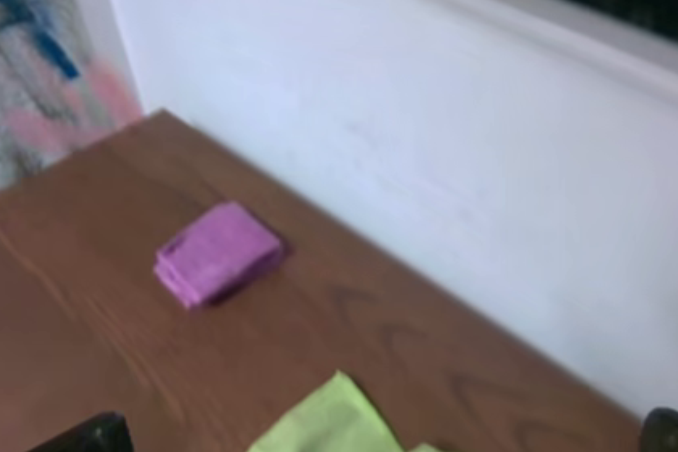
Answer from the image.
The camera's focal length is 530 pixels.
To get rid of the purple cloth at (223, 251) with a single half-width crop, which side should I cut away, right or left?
left
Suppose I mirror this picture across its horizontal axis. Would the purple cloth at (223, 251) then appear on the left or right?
left
